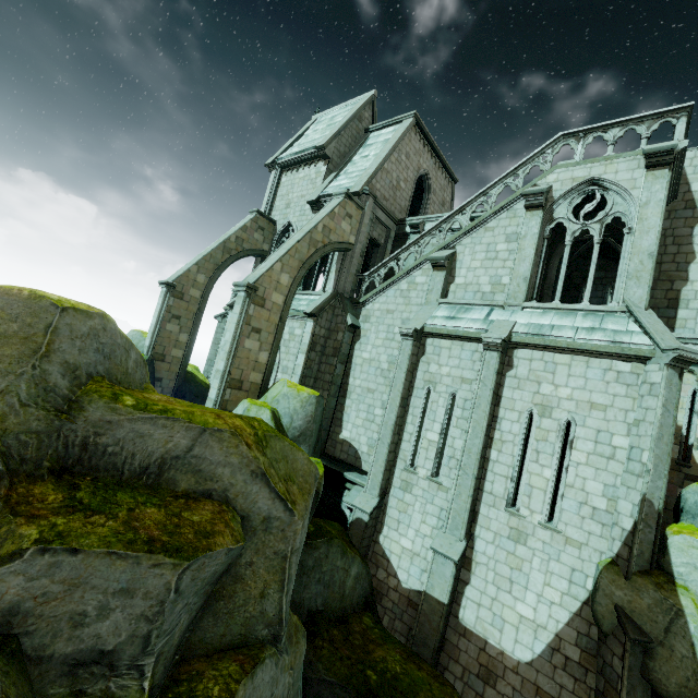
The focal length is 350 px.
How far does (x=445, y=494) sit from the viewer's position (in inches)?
451

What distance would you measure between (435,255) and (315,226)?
5286 millimetres

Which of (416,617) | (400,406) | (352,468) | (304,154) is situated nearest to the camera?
(416,617)

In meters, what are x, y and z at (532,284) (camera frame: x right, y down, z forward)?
(6.45, -2.28, 12.25)

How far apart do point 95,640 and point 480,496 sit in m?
9.86

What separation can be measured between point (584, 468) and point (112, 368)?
11.6m

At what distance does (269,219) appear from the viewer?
70.1 ft

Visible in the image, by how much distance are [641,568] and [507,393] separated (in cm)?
506

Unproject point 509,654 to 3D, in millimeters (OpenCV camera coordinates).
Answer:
(4253, 8088, 9227)

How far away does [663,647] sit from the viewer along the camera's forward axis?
750cm

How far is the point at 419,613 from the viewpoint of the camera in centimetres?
1016

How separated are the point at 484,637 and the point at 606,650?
289 centimetres

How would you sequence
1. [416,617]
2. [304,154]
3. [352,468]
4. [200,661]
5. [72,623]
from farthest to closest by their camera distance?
[304,154] → [352,468] → [416,617] → [200,661] → [72,623]

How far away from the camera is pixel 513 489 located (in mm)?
10344

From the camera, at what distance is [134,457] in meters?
5.65

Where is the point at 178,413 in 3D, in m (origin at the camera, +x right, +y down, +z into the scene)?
(-3.03, 1.15, 6.19)

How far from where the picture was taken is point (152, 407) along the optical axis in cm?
608

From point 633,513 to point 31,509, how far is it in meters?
11.7

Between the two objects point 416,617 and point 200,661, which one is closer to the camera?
point 200,661

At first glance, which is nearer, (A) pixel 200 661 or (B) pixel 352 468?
(A) pixel 200 661

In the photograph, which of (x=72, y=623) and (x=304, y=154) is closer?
(x=72, y=623)

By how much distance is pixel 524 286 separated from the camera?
39.4ft

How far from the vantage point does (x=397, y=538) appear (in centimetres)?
1195
